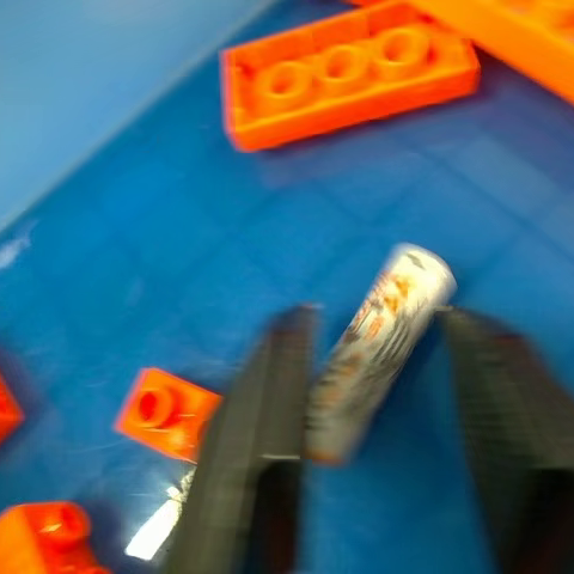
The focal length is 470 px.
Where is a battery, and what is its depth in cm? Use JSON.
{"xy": [378, 328], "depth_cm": 10.3}
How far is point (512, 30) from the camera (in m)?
0.115
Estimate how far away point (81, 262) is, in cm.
15.1
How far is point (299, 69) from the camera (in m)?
0.135
